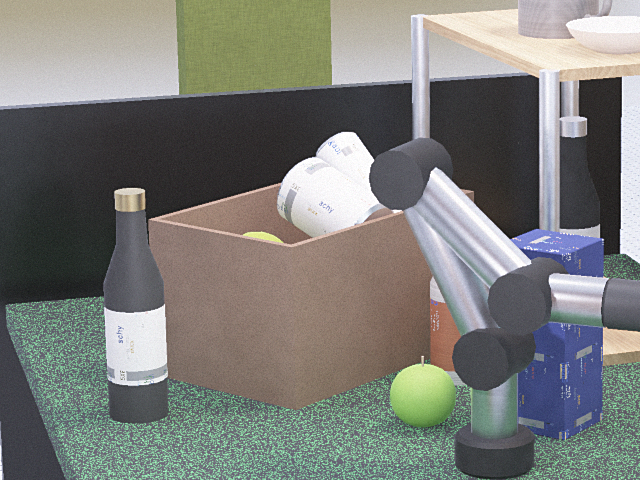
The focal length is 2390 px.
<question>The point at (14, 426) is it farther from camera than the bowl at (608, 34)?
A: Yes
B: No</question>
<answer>A</answer>
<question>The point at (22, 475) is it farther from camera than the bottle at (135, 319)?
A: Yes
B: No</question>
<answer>A</answer>
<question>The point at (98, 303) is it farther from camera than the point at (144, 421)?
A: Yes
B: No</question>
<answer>A</answer>
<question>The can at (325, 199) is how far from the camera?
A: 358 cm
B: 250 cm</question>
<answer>B</answer>
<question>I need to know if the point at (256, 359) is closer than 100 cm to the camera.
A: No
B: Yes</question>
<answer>A</answer>
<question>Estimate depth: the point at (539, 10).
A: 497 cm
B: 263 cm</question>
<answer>B</answer>
